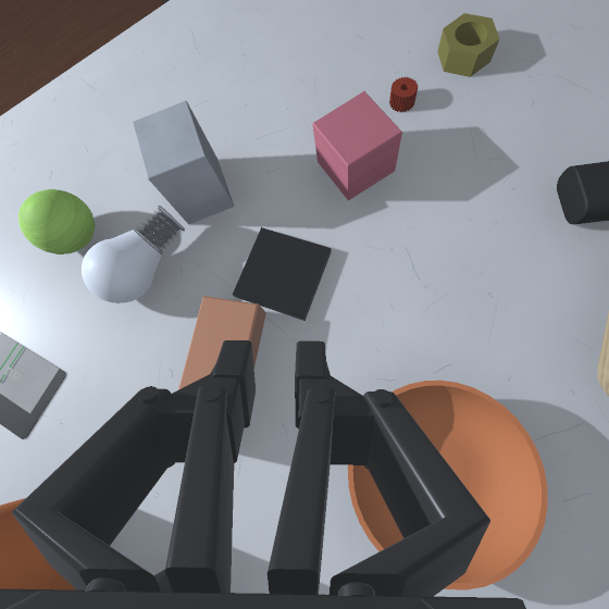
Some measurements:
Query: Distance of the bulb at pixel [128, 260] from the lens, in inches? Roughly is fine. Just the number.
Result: 10
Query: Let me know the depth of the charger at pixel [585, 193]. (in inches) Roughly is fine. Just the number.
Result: 9
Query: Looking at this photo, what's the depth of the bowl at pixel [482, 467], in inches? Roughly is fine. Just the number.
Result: 9
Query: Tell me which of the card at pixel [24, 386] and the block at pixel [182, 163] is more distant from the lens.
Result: card
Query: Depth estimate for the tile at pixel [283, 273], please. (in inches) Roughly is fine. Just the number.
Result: 11
